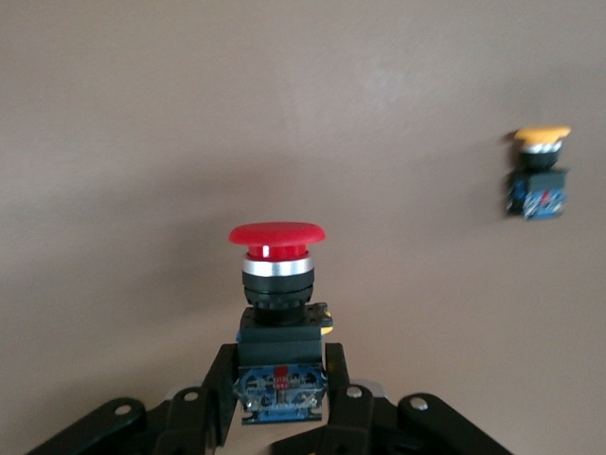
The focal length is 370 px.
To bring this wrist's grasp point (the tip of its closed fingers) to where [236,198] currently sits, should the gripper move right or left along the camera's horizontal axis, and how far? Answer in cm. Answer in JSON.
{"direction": "left", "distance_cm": 5.1}

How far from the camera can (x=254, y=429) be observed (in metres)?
0.39

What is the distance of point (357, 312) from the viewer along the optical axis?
360mm

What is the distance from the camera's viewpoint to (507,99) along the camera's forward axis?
0.32 metres

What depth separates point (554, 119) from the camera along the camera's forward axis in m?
0.33

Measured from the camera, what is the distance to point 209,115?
0.31 metres

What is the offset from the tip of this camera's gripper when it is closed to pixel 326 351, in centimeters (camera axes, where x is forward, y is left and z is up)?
(-1.6, -1.9, 1.0)

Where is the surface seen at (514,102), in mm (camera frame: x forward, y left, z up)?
(320, -184, 111)

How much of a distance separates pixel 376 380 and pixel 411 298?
9.7cm

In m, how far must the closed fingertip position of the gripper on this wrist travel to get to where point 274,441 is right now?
0.28

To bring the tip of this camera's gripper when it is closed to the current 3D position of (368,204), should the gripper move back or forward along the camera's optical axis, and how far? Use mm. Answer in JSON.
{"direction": "forward", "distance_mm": 171}

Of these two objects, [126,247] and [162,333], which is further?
[162,333]

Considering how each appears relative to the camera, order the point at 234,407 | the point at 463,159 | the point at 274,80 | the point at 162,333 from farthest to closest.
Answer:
the point at 162,333
the point at 463,159
the point at 274,80
the point at 234,407

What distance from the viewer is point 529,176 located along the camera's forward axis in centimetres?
31.1

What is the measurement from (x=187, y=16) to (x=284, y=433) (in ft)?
1.34

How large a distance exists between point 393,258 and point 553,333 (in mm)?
193

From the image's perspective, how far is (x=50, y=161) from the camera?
1.025ft

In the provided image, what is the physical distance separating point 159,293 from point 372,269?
20.3 cm

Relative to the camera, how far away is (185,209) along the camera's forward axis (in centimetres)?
32.8

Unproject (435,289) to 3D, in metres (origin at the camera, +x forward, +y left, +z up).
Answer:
(0.358, -0.127, -0.059)

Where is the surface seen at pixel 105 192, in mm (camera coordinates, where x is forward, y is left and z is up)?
(321, 176, 32)

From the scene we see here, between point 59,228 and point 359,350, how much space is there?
1.000ft

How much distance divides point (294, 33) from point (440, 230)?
21.6 cm

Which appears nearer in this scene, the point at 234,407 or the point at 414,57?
the point at 234,407

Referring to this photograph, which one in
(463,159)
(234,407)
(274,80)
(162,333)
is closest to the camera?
(234,407)

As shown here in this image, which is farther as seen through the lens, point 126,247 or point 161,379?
point 161,379

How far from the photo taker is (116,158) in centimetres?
31.4
